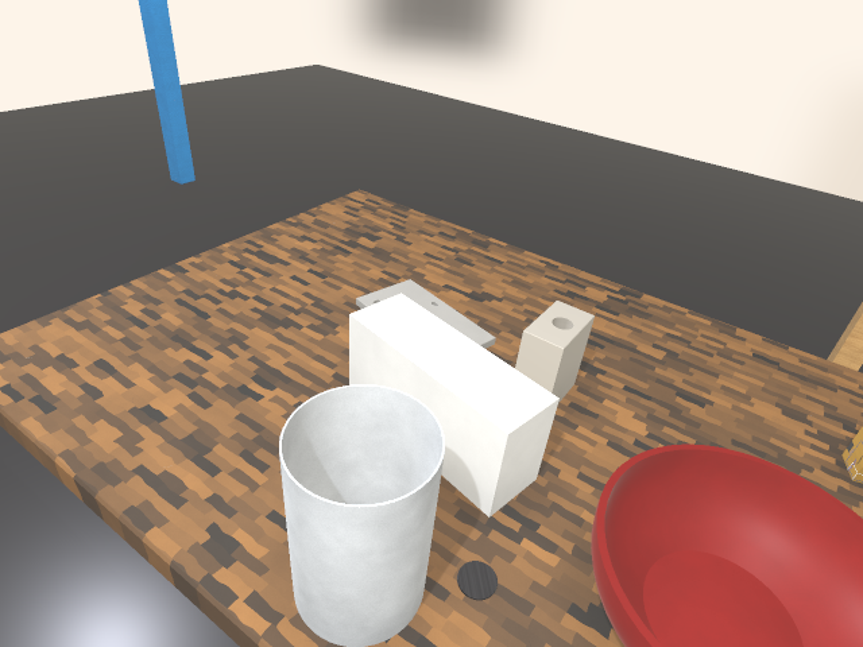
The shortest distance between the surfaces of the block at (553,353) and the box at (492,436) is 50 mm.
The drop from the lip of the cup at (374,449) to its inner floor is 123 mm.
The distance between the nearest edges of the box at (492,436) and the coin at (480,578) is 36 mm.
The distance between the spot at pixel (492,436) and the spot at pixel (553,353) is 114 mm.
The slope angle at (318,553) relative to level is 90°.
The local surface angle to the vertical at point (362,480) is 0°.
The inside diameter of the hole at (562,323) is 18 mm.
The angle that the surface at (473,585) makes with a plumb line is 90°.
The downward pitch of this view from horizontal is 35°.
